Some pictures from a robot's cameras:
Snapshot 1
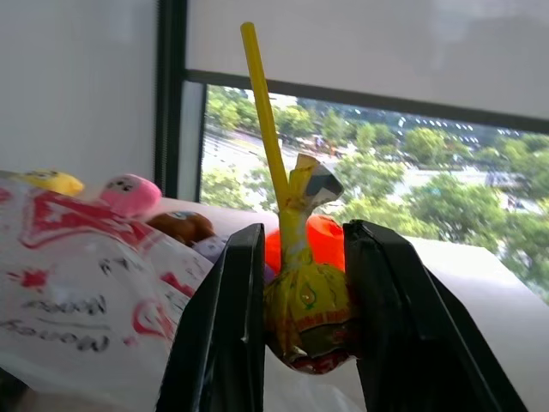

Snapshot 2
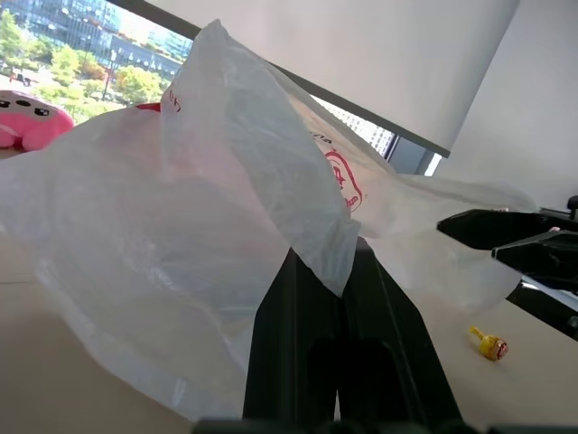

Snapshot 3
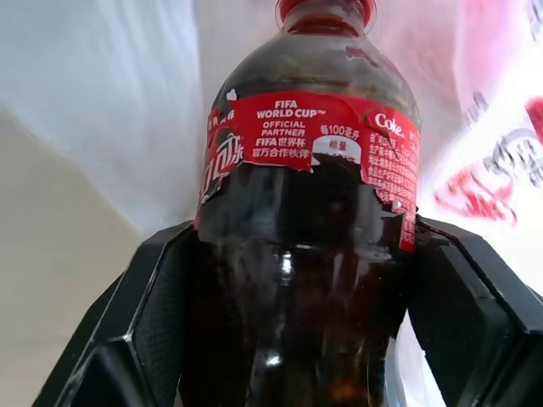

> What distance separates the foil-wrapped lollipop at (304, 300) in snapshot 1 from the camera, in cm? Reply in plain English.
The foil-wrapped lollipop at (304, 300) in snapshot 1 appears at a camera distance of 7.7 cm.
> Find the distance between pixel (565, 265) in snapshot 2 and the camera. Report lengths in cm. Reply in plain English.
Seen from the camera, pixel (565, 265) in snapshot 2 lies at a depth of 16.9 cm.
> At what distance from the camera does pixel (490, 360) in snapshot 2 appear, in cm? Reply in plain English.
Measured from the camera, pixel (490, 360) in snapshot 2 is 34.6 cm away.
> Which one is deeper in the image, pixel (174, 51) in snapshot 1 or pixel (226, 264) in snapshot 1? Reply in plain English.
Checking pixel (226, 264) in snapshot 1 against pixel (174, 51) in snapshot 1, the farther from the camera turns out to be pixel (174, 51) in snapshot 1.
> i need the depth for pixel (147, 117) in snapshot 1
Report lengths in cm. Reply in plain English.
Pixel (147, 117) in snapshot 1 is at a depth of 79.7 cm.
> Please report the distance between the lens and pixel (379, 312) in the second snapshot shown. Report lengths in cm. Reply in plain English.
The depth of pixel (379, 312) in the second snapshot shown is 6.3 cm.
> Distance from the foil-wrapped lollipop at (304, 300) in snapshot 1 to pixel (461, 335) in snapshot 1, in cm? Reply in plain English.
The segment joining pixel (461, 335) in snapshot 1 and the foil-wrapped lollipop at (304, 300) in snapshot 1 has a length of 3.1 cm.
